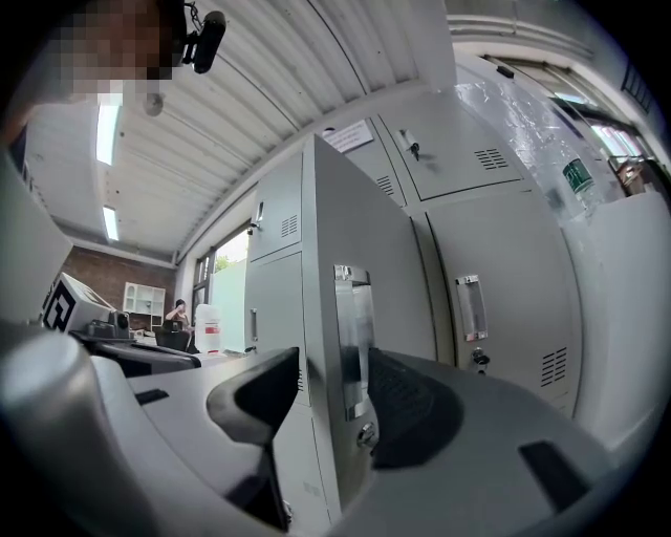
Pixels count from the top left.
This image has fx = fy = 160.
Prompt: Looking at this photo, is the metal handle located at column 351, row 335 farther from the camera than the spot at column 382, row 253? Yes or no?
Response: No.

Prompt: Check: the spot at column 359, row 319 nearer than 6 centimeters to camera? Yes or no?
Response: No.

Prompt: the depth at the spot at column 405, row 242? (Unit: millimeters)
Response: About 206 millimeters.

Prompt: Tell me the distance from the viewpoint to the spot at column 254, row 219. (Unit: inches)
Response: About 23.7 inches.

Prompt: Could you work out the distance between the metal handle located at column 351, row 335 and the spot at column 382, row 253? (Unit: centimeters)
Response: About 8.8 centimeters.

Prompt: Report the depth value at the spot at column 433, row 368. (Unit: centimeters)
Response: About 6.2 centimeters.

